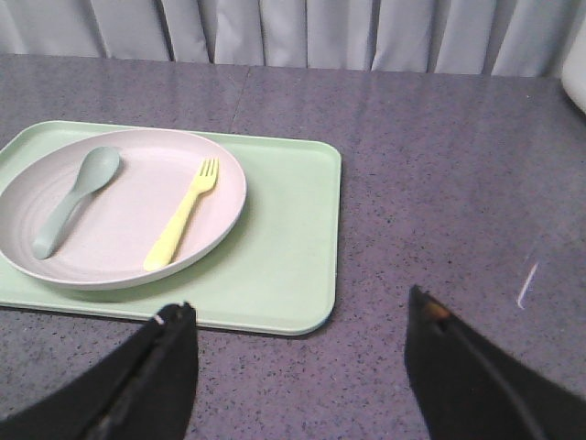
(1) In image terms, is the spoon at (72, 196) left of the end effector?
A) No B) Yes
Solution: B
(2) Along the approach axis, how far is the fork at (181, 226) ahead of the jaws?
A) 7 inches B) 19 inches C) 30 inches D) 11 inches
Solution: D
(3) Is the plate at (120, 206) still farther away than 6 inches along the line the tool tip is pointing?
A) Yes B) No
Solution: A
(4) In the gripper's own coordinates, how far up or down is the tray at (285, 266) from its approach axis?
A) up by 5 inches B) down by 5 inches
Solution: B
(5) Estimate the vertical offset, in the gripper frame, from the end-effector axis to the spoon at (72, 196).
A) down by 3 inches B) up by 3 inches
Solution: A
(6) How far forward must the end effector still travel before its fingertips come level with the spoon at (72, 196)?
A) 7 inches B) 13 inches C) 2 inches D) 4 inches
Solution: B
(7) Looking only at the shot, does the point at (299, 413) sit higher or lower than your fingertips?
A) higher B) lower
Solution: B
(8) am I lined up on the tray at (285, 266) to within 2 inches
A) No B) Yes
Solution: A
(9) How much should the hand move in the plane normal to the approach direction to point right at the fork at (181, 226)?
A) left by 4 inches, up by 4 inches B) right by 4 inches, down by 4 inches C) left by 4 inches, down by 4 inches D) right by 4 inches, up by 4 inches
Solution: C
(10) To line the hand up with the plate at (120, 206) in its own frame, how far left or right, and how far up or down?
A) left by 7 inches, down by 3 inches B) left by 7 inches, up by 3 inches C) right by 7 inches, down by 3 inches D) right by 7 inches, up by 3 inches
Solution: A
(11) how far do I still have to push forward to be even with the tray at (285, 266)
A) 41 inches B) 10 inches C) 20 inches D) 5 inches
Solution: B
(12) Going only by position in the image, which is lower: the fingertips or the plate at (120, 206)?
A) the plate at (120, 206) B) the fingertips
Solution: B
